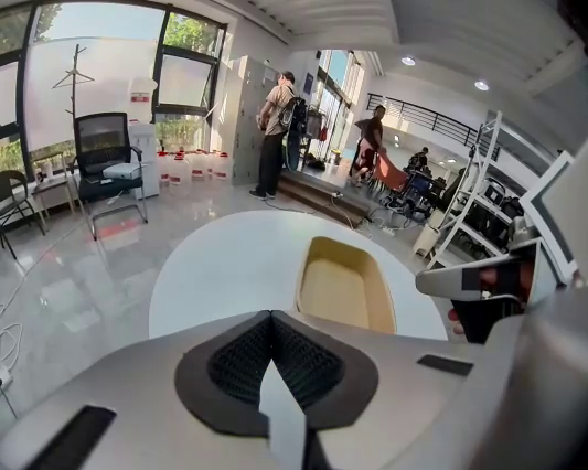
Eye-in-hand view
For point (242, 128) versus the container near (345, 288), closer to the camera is the container near (345, 288).
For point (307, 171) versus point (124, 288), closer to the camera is point (124, 288).
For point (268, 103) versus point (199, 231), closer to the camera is point (199, 231).
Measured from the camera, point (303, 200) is 2.36 m away.
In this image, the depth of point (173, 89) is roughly 1.39 m.
